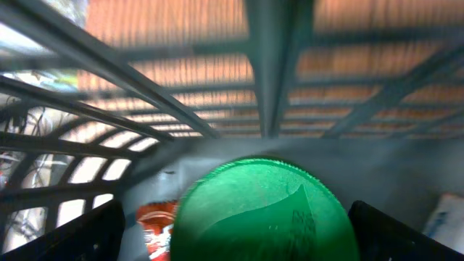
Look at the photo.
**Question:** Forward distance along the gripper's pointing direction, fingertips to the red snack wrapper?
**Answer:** Approximately 4.2 cm.

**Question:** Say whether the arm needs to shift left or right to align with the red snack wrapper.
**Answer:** The answer is left.

